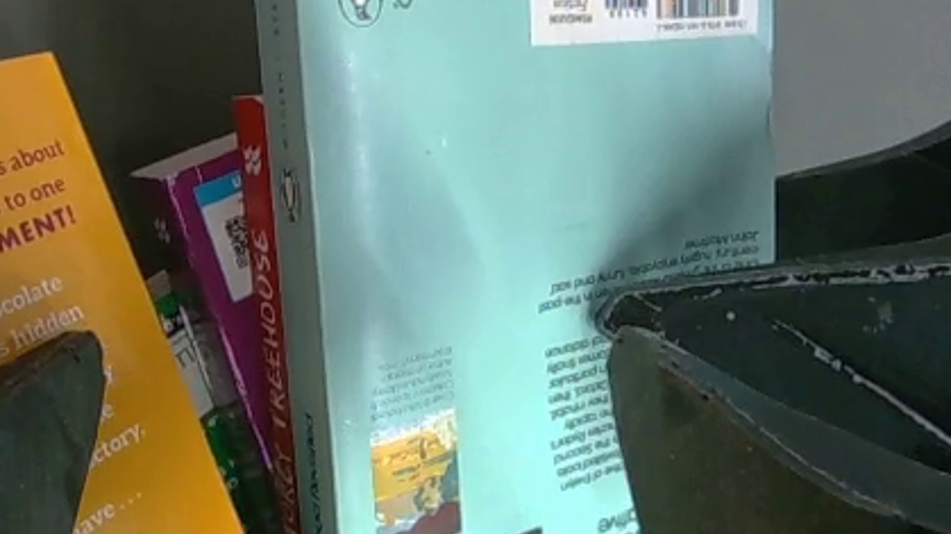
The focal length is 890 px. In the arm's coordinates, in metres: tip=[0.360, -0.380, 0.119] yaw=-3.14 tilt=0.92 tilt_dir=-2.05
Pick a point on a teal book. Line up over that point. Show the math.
Teal book: at (518, 112)
Where the gripper would land: (223, 307)
Gap right in the picture: about 0.050 m
Gap up in the picture: about 0.042 m
Picture right, in the arm's axes = (cos(yaw), sin(yaw)) = (cos(-3.14), sin(-3.14)) = (-1.000, -0.002)
Picture up, in the arm's axes = (-sin(yaw), cos(yaw)) = (0.002, -1.000)
Move = gap right * picture right + gap up * picture up = 0.050 * (-1.000, -0.002) + 0.042 * (0.002, -1.000) = (-0.050, -0.042) m
Target = tip + move = (0.360, -0.380) + (-0.050, -0.042) = (0.310, -0.422) m
Length of the move = sqrt((-0.050)^2 + (-0.042)^2) = 0.065 m
Lined up before moving (within 0.02 m)? 0.065 >= 0.02, so no
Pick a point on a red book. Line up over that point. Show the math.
Red book: at (250, 123)
Where the gripper would land: (223, 307)
Gap right in the picture: about 0.003 m
Gap up in the picture: about 0.040 m
Picture right, in the arm's axes = (cos(yaw), sin(yaw)) = (cos(-3.14), sin(-3.14)) = (-1.000, -0.002)
Picture up, in the arm's axes = (-sin(yaw), cos(yaw)) = (0.002, -1.000)
Move = gap right * picture right + gap up * picture up = 0.003 * (-1.000, -0.002) + 0.040 * (0.002, -1.000) = (-0.003, -0.040) m
Target = tip + move = (0.360, -0.380) + (-0.003, -0.040) = (0.357, -0.420) m
Length of the move = sqrt((-0.003)^2 + (-0.040)^2) = 0.040 m
Lined up before moving (within 0.02 m)? 0.040 >= 0.02, so no
